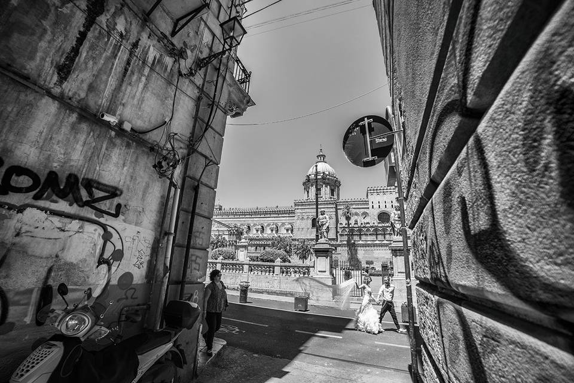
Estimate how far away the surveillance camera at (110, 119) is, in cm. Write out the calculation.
Edges: (99, 114), (118, 122)
Physical size ≈ 30.5 cm
Apparent size = sqrt((118 - 99)^2 + (122 - 114)^2) = 21 px
Focal length ≈ 260 px
Distance = focal length * physical size / apparent size = 260 * 30.5 / 21 = 377.6 cm
